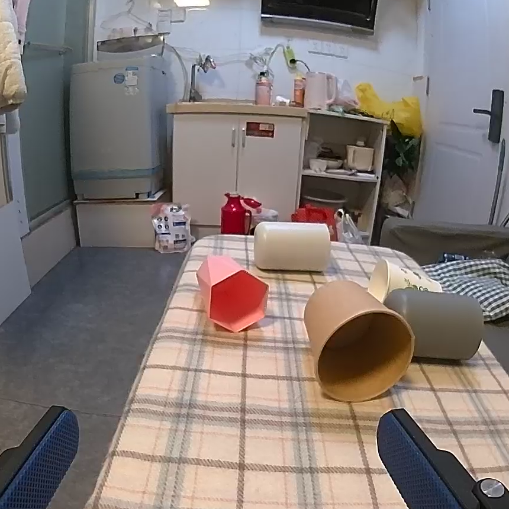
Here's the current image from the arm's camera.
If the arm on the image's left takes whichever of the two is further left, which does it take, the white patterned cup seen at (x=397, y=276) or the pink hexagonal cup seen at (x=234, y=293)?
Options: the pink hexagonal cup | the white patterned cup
the pink hexagonal cup

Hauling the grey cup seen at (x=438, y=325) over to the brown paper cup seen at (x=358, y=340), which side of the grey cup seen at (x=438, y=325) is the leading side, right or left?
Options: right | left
left

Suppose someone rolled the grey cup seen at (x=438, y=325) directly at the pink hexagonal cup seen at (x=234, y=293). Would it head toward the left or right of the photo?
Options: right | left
left

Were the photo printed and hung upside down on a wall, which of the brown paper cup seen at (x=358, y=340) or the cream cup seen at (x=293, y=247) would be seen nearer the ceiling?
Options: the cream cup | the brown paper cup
the brown paper cup

